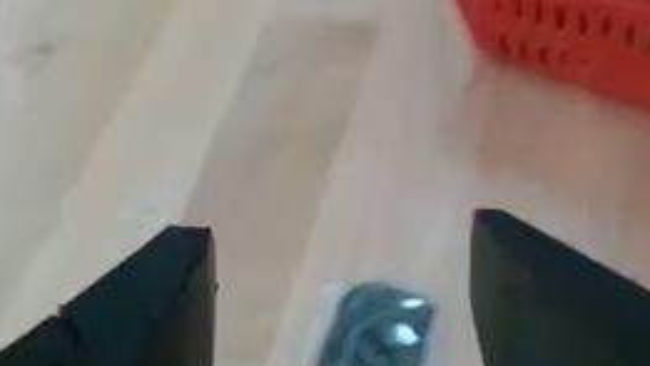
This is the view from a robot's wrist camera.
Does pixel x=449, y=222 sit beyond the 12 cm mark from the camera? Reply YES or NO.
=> YES
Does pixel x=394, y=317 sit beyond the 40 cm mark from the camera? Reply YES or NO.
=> NO
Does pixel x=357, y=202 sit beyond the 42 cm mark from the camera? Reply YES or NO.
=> NO
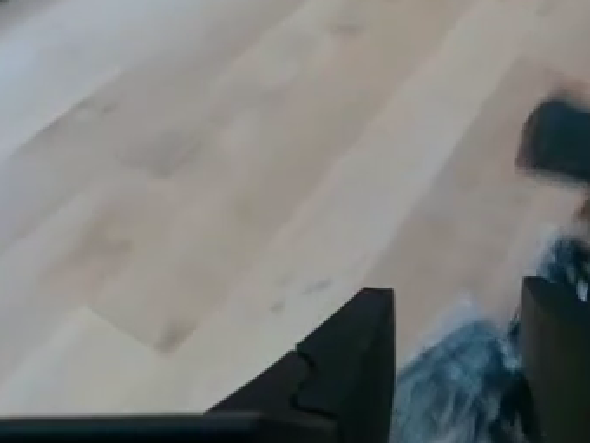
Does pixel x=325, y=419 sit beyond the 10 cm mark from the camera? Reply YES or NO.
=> NO
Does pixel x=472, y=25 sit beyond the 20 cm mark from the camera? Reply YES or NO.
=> YES
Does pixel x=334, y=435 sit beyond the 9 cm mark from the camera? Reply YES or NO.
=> NO
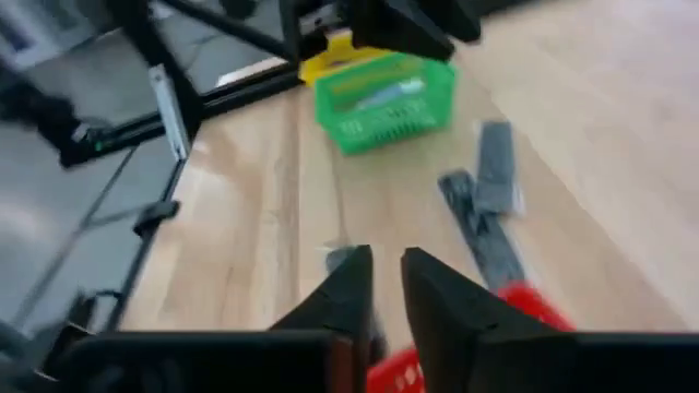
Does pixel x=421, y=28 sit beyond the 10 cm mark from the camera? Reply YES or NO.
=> YES
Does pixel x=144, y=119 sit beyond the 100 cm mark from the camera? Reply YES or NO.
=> NO
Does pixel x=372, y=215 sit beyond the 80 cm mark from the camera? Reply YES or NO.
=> NO
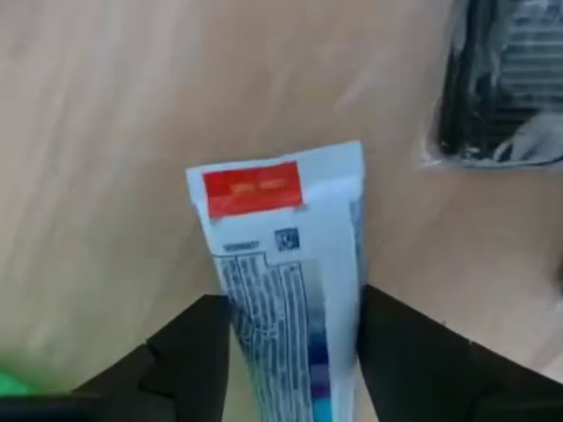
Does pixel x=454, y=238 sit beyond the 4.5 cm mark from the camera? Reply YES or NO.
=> YES
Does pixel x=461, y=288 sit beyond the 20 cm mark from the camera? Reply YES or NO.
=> NO
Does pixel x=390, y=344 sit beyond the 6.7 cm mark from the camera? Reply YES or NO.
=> YES
